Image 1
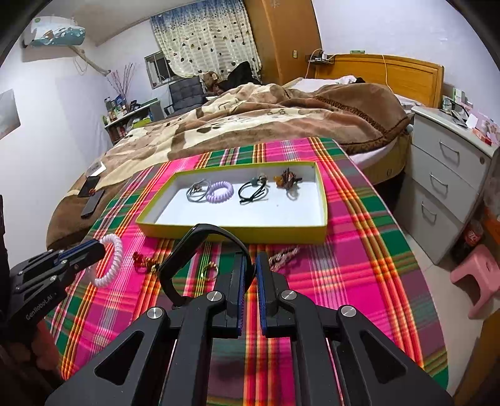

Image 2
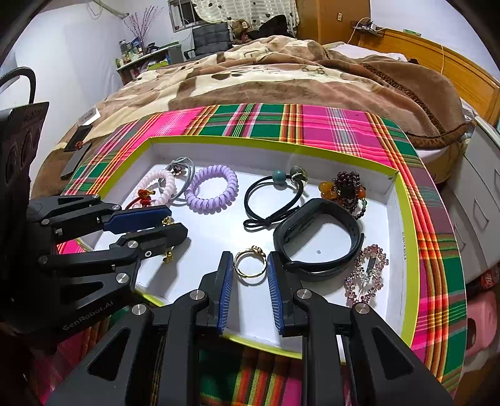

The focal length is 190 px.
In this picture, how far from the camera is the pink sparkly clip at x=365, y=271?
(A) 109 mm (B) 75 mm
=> A
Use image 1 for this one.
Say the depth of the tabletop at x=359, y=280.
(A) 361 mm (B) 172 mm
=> B
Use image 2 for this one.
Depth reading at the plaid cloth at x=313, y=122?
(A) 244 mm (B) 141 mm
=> A
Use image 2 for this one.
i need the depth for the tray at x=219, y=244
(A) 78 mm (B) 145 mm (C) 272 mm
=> B
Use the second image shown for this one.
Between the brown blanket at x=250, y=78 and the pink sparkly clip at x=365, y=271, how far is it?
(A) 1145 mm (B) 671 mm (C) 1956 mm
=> B
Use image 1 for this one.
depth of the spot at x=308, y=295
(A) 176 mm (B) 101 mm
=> A
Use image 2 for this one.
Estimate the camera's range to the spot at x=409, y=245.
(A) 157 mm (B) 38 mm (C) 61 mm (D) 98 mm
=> D
